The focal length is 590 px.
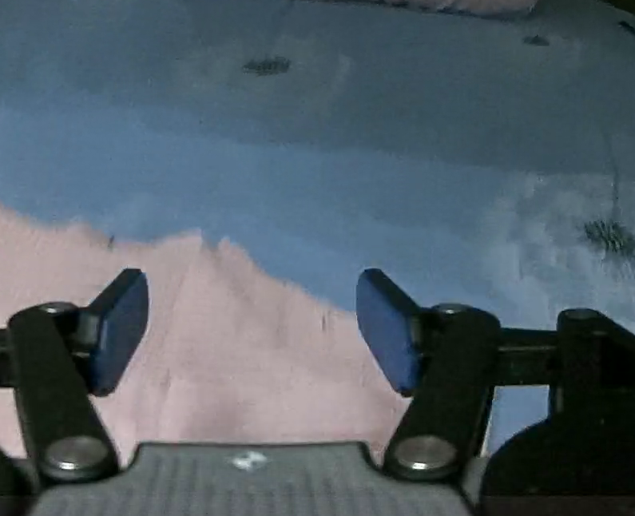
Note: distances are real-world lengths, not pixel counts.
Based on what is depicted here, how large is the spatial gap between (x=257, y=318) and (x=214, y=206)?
0.354ft

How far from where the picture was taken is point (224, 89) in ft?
1.66

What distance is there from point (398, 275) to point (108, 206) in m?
0.18

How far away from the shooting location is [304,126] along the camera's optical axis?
0.46m

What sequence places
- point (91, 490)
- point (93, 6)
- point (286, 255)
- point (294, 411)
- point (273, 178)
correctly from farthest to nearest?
point (93, 6) > point (273, 178) > point (286, 255) > point (294, 411) > point (91, 490)

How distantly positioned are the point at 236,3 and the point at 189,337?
0.58 meters

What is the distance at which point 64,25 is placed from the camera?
630 mm

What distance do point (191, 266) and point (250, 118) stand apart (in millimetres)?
194

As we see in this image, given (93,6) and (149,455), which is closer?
(149,455)

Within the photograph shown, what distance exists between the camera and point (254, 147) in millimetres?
424

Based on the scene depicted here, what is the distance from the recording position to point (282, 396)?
0.786ft

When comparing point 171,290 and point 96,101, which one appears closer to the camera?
point 171,290

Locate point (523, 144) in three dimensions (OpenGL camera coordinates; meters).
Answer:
(0.167, 0.085, -0.451)

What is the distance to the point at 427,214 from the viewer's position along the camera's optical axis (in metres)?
0.37

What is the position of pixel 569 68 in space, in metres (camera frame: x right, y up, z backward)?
(0.291, 0.201, -0.604)

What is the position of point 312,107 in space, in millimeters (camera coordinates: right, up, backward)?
(-3, 126, -487)

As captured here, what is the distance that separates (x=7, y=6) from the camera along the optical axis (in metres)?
0.69

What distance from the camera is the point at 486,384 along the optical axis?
78 millimetres

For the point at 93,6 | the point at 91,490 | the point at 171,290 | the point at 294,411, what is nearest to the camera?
the point at 91,490

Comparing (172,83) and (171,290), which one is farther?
(172,83)

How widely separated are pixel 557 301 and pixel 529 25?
0.55 m

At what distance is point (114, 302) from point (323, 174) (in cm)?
30.1

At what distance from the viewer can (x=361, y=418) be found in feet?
0.76
